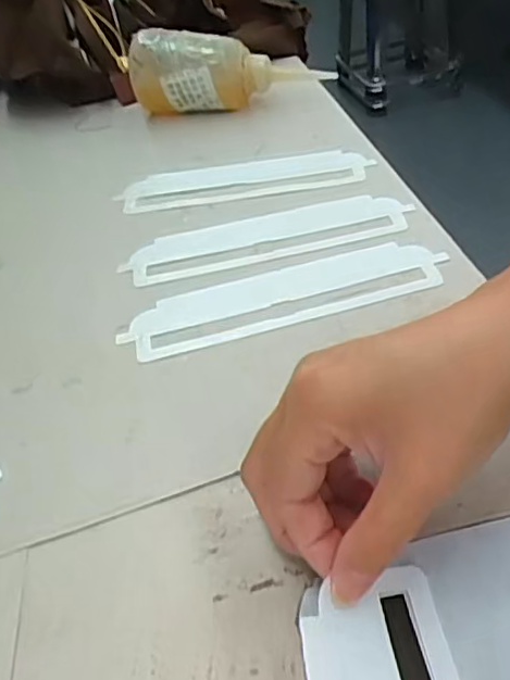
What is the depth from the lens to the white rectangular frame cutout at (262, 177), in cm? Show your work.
Edges: (115, 199), (375, 162)
Actual span across the view ≈ 20.0 cm
Span in pixels = √((375 − 115)² + (199 − 162)²) = 263 px
Focal length ≈ 640 px
Distance from the camera = focal length × actual span / span in pixels = 640 × 20.0 / 263 = 48.7 cm
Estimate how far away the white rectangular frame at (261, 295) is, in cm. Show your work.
Edges: (114, 341), (446, 256)
Actual span across the view ≈ 20.1 cm
Span in pixels = √((446 − 114)² + (341 − 256)²) = 343 px
Distance from the camera = focal length × actual span / span in pixels = 640 × 20.1 / 343 = 37.5 cm
